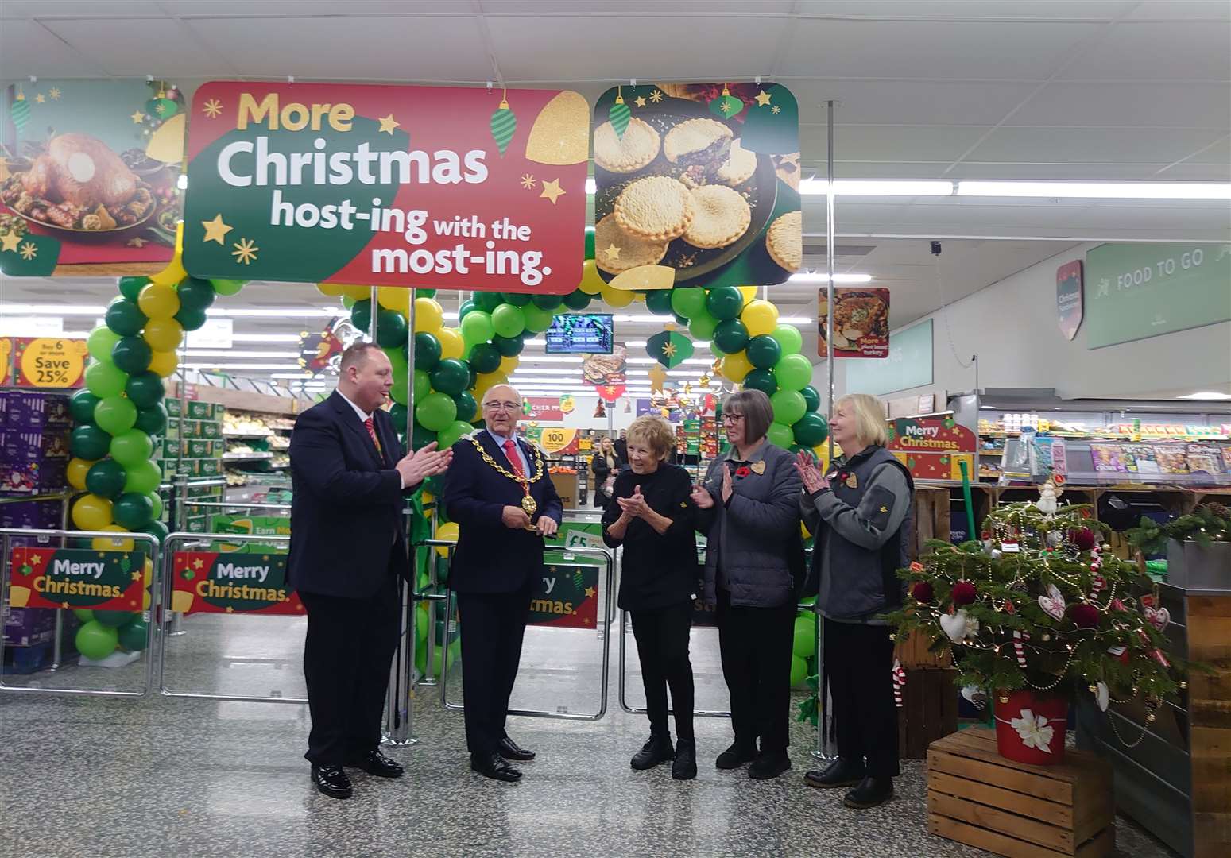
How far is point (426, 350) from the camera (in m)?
4.828
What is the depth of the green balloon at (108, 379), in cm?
507.4
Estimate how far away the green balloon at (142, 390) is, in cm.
511.3
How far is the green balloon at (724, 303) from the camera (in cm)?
497.3
